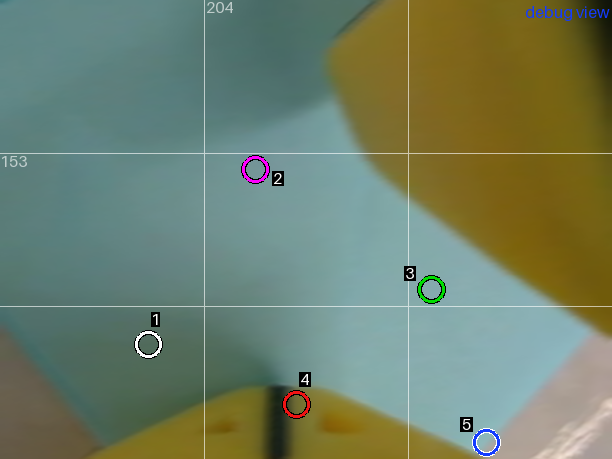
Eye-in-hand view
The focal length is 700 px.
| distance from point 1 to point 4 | 19 mm |
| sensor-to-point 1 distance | 87 mm |
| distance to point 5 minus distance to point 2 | 27 mm |
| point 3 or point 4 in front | point 4 |
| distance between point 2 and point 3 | 35 mm |
